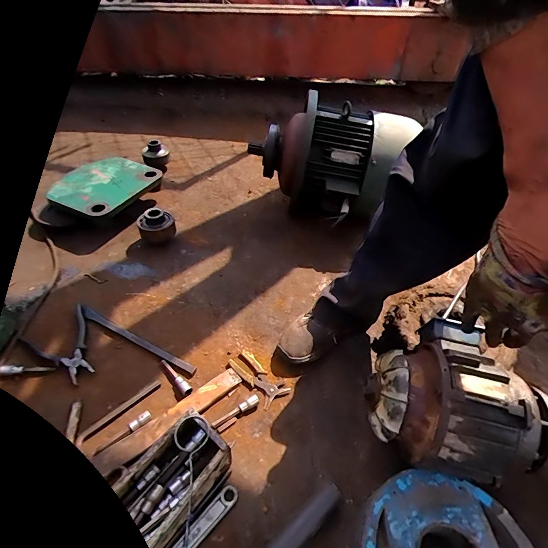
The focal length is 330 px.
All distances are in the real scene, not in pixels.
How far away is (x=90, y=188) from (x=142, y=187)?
0.153 metres

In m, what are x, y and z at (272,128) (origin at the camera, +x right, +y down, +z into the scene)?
(-0.003, -0.418, 0.945)

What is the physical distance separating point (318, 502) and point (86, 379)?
50.0 centimetres

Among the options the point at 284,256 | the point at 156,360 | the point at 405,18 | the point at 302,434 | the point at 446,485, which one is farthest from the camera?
the point at 405,18

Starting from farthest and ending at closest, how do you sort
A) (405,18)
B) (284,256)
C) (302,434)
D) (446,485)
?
(405,18) > (284,256) > (302,434) > (446,485)

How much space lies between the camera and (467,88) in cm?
46.3

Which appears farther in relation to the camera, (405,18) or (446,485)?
(405,18)

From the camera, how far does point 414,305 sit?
0.769 m

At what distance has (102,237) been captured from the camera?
3.263 ft

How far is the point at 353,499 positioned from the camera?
1.822 feet

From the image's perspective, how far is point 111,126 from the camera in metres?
1.647

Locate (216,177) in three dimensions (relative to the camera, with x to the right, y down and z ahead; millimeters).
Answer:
(-217, -365, 1239)

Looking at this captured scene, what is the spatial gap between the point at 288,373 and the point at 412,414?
277mm

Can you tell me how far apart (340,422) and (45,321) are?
2.413 feet

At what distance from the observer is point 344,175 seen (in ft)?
2.934

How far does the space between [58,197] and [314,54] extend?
1.150 m

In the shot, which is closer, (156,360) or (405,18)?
(156,360)

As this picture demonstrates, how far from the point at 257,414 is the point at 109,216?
2.305ft

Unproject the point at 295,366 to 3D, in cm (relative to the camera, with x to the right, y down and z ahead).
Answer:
(4.7, 20.5, 72.3)

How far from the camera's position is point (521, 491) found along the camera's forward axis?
582 millimetres

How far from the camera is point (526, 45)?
0.292 meters

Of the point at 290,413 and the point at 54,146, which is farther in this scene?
the point at 54,146

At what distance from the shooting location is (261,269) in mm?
930
